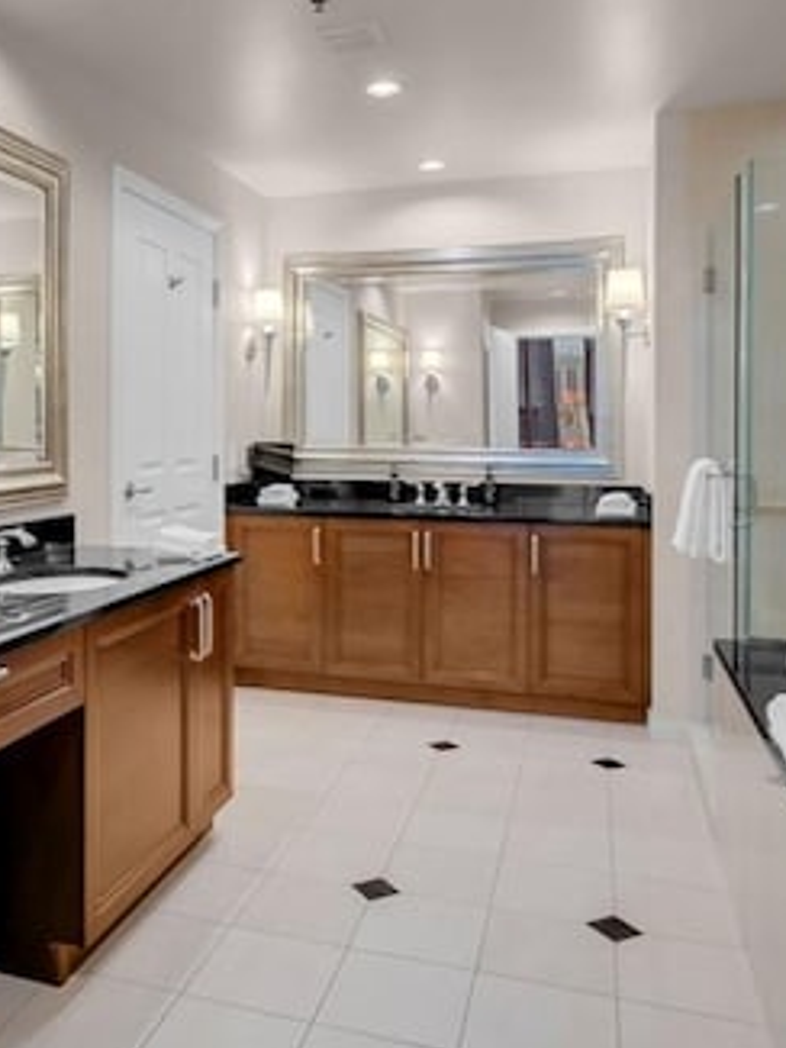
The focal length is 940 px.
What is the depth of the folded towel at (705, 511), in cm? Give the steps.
Endpoints: (718, 460), (698, 560)
True span ≈ 34.9 cm
Span in the image = sqrt((718 - 698)^2 + (560 - 460)^2) = 102 px
Depth = focal length * true span / span in the image = 940 * 34.9 / 102 = 321.6 cm
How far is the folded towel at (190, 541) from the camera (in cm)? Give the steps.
Endpoints: (157, 535), (224, 549)
True span ≈ 23.0 cm
Span in the image = sqrt((224 - 157)^2 + (549 - 535)^2) = 68 px
Depth = focal length * true span / span in the image = 940 * 23.0 / 68 = 317.9 cm
